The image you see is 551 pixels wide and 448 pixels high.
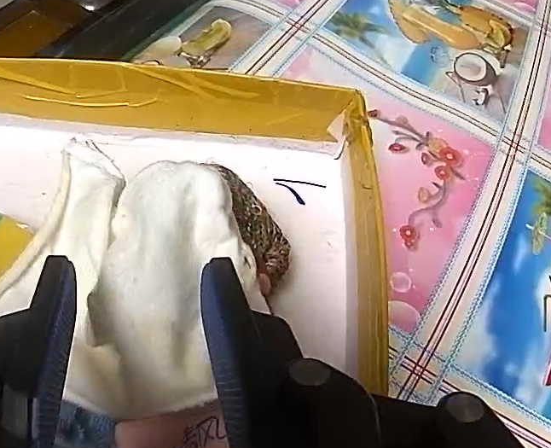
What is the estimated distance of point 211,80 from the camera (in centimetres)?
22.4

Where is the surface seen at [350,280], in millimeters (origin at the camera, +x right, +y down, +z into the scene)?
(31, 24, 216)

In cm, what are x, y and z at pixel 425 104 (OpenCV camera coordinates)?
(9.0, -6.5, 29.3)

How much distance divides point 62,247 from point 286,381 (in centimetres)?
10.0

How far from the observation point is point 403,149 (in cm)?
27.2

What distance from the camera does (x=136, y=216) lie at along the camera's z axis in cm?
14.0

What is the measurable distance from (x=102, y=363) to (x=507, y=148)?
9.65 inches

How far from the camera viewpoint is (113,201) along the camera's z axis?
0.156m

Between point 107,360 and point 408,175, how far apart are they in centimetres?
18.3

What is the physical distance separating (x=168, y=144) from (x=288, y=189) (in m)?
0.061

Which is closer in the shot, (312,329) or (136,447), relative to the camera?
(136,447)

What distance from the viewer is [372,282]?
0.190 m

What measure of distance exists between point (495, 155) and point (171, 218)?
0.682 feet

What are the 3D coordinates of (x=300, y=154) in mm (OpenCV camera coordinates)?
(12, -33, 253)

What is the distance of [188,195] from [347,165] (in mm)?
111

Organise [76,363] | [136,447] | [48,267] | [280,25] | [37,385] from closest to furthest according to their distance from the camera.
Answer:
[37,385] → [48,267] → [76,363] → [136,447] → [280,25]

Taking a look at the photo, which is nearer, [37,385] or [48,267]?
[37,385]

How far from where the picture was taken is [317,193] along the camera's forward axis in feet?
0.800

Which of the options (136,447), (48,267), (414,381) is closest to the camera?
(48,267)

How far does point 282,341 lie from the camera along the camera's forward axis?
99 mm

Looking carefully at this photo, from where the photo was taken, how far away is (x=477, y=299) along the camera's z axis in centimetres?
22.8

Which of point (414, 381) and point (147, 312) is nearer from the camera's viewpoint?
point (147, 312)

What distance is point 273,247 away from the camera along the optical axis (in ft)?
0.640
